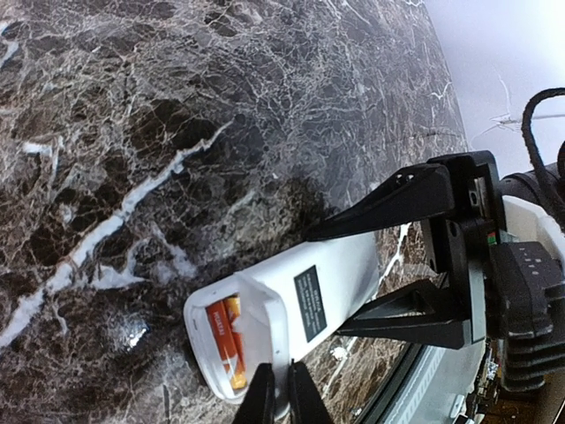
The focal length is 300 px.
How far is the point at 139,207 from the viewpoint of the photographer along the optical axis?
10.8 centimetres

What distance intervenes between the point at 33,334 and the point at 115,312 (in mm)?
33

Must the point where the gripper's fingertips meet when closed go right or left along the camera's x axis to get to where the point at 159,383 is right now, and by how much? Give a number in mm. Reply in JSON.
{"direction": "left", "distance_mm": 51}

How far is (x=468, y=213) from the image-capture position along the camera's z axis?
0.131 metres

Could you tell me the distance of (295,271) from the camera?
0.138 m

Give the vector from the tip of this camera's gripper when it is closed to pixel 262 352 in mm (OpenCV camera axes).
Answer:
(-7, -8, 1)

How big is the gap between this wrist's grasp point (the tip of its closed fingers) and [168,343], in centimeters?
5.0

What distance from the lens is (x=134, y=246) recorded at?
10.6 centimetres

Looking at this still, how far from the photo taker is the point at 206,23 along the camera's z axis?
0.423 feet

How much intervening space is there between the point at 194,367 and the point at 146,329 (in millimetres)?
30

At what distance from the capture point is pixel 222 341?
11.2 cm

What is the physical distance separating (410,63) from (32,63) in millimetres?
382

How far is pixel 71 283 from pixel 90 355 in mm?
28

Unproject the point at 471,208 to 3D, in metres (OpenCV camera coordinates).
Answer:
(0.099, -0.003, 0.130)

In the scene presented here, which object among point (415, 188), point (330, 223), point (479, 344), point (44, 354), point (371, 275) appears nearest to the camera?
point (44, 354)

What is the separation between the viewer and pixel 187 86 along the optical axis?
12.3cm

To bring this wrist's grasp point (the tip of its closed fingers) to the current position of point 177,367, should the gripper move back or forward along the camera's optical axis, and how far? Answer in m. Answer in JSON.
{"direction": "forward", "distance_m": 0.021}

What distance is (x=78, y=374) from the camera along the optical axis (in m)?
0.085

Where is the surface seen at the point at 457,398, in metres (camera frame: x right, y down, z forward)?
(0.379, 0.384, 0.467)

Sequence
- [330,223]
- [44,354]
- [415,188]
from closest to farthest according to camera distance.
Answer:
[44,354] → [415,188] → [330,223]

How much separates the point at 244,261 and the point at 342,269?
5.6cm

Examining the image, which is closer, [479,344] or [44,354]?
[44,354]

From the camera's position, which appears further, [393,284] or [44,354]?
[393,284]

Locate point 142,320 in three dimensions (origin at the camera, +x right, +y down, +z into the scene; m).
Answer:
(-0.052, 0.042, 0.106)

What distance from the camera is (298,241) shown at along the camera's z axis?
0.545ft

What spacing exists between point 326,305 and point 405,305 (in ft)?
0.212

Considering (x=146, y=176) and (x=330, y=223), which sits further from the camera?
(x=330, y=223)
